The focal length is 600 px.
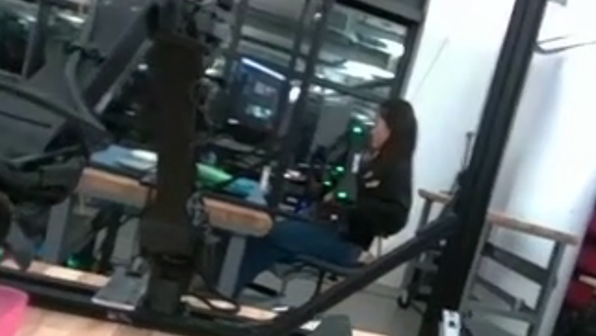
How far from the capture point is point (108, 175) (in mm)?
1989

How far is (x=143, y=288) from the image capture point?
816 millimetres

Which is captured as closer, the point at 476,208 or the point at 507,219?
the point at 476,208

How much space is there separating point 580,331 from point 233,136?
8.990ft

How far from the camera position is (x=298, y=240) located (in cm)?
225.9

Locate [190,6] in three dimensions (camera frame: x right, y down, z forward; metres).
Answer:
(-0.098, -0.147, 0.585)

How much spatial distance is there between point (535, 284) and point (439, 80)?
1753 millimetres

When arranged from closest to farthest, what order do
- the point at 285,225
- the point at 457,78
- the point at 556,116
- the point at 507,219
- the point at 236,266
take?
the point at 236,266 < the point at 285,225 < the point at 507,219 < the point at 556,116 < the point at 457,78

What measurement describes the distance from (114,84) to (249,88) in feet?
9.704

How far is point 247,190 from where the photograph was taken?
2.443 m

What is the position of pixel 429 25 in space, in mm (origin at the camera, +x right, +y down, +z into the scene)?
(1006, -1075, 4634)

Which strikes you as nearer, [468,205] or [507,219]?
[468,205]

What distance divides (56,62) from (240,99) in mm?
2965

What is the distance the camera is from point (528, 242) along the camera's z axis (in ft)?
12.533

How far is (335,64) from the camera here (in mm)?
4662

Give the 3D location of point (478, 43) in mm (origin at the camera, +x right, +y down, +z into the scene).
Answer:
(1378, -943, 4614)

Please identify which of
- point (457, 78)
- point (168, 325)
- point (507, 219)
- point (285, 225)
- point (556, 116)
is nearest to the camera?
point (168, 325)

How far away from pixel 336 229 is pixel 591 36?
8.329ft

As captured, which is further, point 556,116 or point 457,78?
point 457,78

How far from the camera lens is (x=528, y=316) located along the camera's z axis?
3.676 meters

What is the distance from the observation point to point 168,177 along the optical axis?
2.318 ft

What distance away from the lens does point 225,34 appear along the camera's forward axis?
2.084 feet

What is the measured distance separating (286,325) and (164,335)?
0.512 ft
